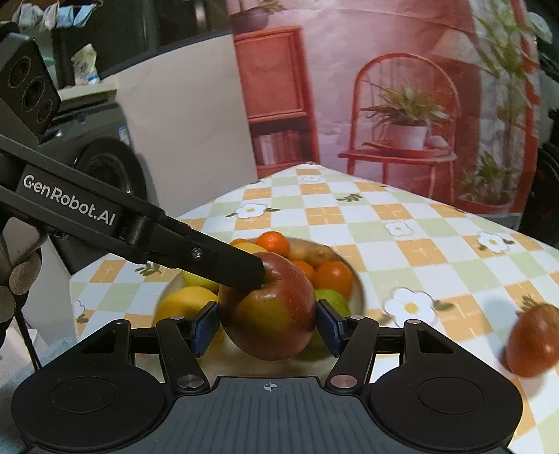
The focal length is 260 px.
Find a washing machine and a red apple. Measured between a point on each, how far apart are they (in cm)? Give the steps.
Washing machine: at (88, 137), depth ≈ 78.3 cm
Red apple: at (270, 322), depth ≈ 11.3 cm
Offset across the image ≈ 84.0 cm
Depth offset = 78.3 − 11.3 = 67.0 cm
Straight-line distance = √(offset across the image² + depth offset²) = √(84.0² + 67.0²) = 107.4 cm
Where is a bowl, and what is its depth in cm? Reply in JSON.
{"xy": [224, 358], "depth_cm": 19.9}
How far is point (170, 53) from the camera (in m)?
0.862
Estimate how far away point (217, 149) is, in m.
1.097
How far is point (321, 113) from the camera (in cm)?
71.4
